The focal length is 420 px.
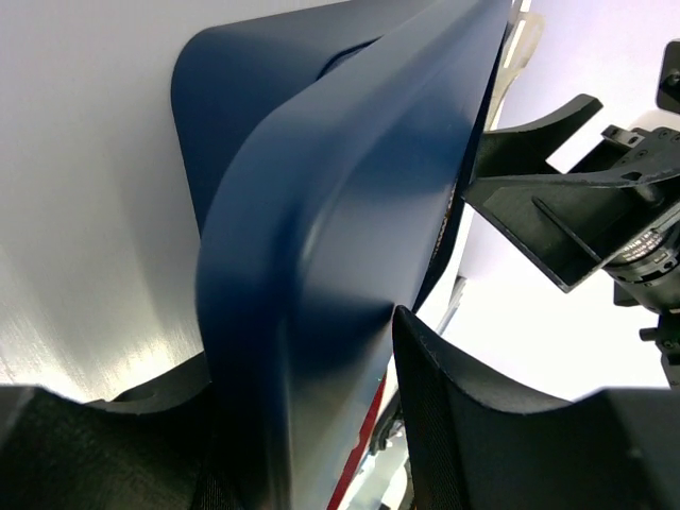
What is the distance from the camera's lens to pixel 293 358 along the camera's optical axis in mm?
69

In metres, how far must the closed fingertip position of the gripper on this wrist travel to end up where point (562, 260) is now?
0.155

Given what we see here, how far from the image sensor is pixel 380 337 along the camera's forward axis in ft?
0.485

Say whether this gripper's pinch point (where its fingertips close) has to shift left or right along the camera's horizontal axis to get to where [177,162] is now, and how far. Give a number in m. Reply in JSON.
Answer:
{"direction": "left", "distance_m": 0.054}

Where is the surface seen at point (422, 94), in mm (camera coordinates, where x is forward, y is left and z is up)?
(94, -18, 37)

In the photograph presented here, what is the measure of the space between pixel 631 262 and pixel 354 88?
0.912ft

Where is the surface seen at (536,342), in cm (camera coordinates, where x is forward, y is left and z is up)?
(88.4, -41.6, -18.2)

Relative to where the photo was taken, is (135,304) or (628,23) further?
(628,23)

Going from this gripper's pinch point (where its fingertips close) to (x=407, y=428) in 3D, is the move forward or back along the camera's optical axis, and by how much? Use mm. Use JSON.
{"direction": "back", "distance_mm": 45}

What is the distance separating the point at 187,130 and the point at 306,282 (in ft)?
0.319

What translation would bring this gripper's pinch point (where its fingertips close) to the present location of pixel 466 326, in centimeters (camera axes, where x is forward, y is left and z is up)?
(81.3, -29.4, -14.2)

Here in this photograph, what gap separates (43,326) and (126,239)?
0.116 ft

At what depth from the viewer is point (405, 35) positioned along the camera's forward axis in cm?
10.6

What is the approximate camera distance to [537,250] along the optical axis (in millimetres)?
233

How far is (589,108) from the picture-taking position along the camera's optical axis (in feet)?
0.962

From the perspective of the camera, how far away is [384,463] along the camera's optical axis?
0.791 m

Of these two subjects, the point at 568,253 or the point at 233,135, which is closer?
the point at 233,135

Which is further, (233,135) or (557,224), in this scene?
(557,224)

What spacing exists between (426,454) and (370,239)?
0.148 feet

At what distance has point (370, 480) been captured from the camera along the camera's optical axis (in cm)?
75.2

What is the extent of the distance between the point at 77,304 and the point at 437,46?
0.130m

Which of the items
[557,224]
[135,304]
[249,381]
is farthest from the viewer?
[557,224]

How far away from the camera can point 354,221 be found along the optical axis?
0.075 metres

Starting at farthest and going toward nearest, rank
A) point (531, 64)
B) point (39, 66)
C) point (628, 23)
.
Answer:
point (531, 64) → point (628, 23) → point (39, 66)

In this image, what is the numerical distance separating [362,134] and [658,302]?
1.069 feet

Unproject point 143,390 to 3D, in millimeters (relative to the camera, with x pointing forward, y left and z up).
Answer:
(73, 35, -24)

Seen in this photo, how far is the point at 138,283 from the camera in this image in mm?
149
